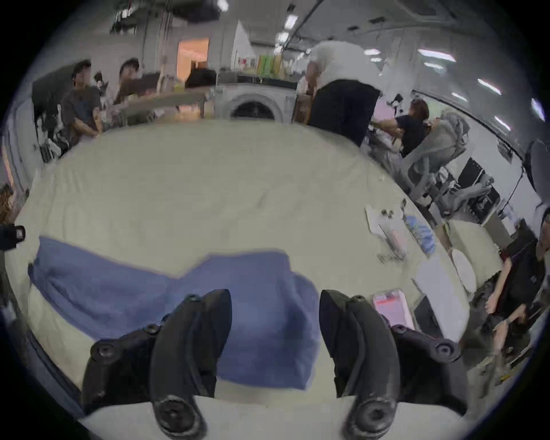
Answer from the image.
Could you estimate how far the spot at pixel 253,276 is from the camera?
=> 8.4 inches
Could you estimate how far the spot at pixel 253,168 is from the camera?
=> 15.9 inches
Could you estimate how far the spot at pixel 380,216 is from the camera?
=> 13.3 inches
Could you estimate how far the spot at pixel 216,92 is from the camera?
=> 34.2 inches
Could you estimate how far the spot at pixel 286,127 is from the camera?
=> 30.2 inches
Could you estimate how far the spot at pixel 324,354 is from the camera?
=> 6.1 inches
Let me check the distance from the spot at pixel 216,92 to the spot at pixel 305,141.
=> 32.3 inches
